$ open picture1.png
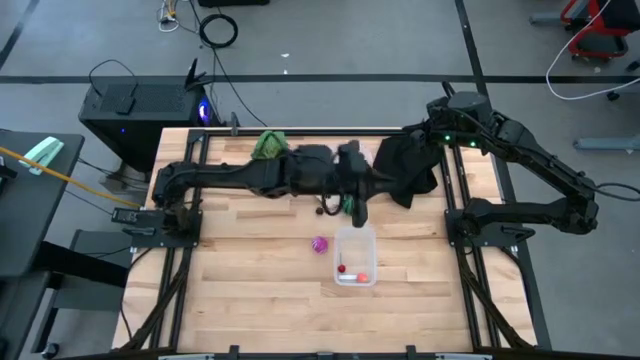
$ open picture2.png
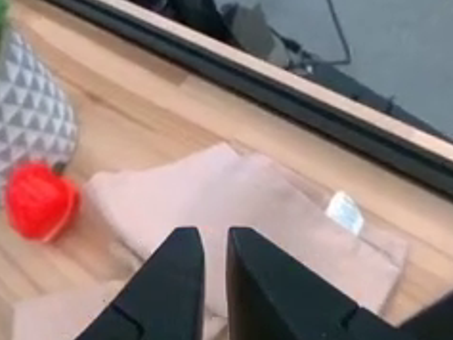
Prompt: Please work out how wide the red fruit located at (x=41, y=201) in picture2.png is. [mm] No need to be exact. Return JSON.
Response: {"result_mm": 64}

